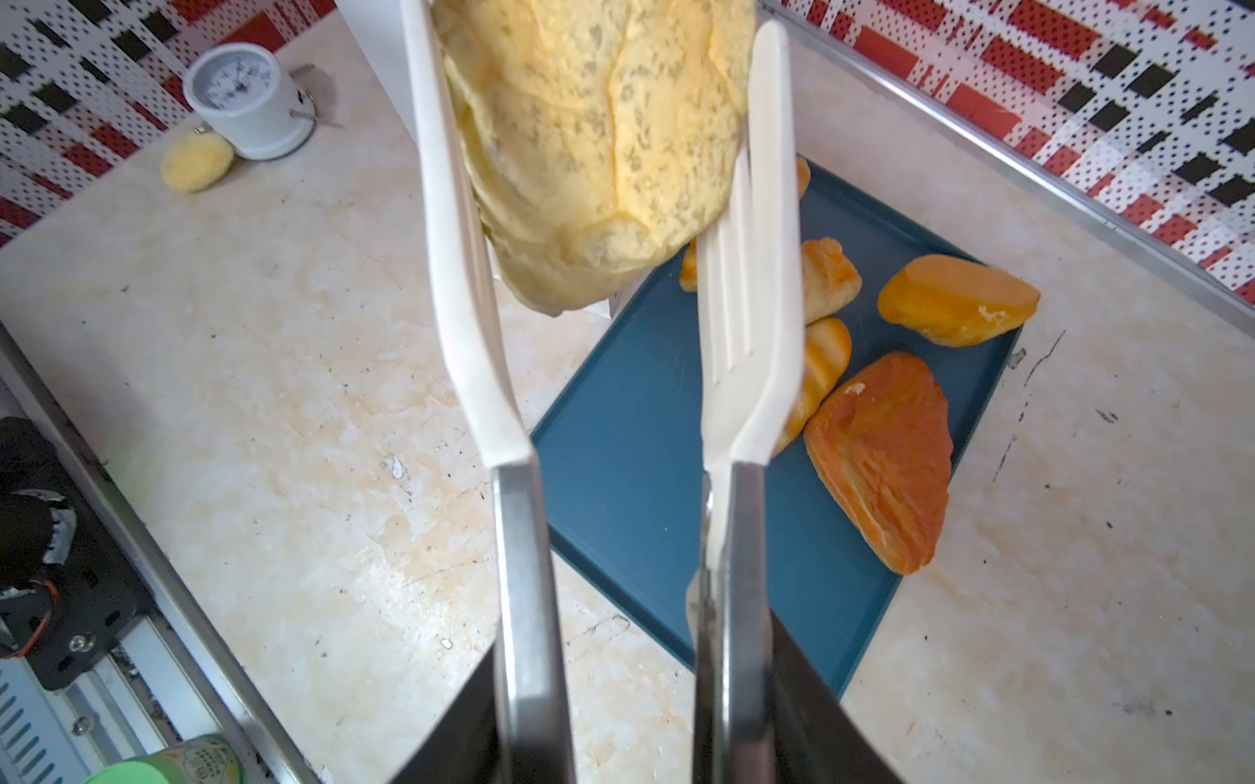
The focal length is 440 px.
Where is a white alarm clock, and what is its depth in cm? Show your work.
Position in the image: (242, 91)
Endpoints: (218, 133), (282, 68)
Apparent size = √((282 - 218)² + (133 - 68)²) = 91 px
Actual size ≈ 7.7 cm
Depth = focal length × actual size / apparent size = 440 × 7.7 / 91 = 37.2 cm
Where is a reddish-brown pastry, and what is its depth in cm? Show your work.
Position in the image: (878, 434)
Endpoints: (841, 506), (947, 429)
Apparent size = √((947 - 841)² + (506 - 429)²) = 131 px
Actual size ≈ 8.6 cm
Depth = focal length × actual size / apparent size = 440 × 8.6 / 131 = 28.9 cm
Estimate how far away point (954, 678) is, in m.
0.300
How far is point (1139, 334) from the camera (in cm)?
36.7
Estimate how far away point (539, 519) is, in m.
0.069
